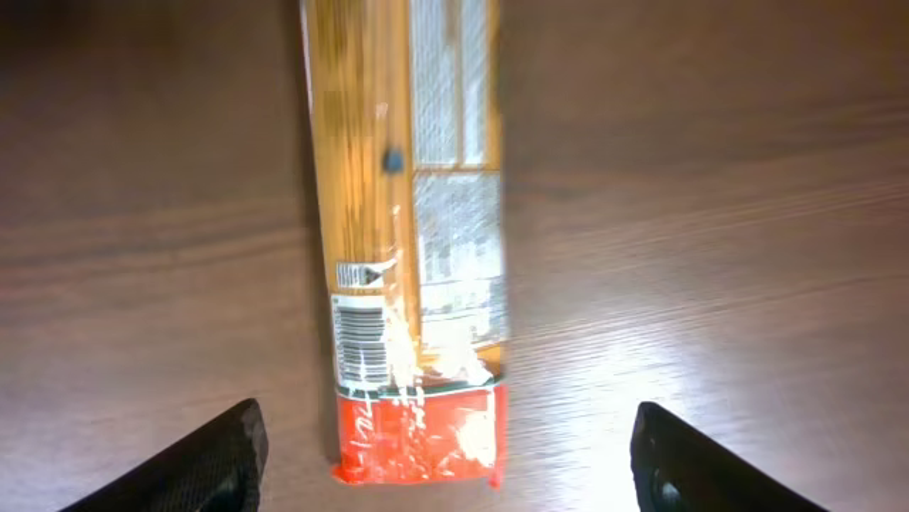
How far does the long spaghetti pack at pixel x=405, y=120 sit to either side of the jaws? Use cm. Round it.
2 centimeters to the left
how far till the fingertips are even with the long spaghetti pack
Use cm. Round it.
13 centimeters
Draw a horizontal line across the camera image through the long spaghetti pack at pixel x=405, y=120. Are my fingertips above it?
no
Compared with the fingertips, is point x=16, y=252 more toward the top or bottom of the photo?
top
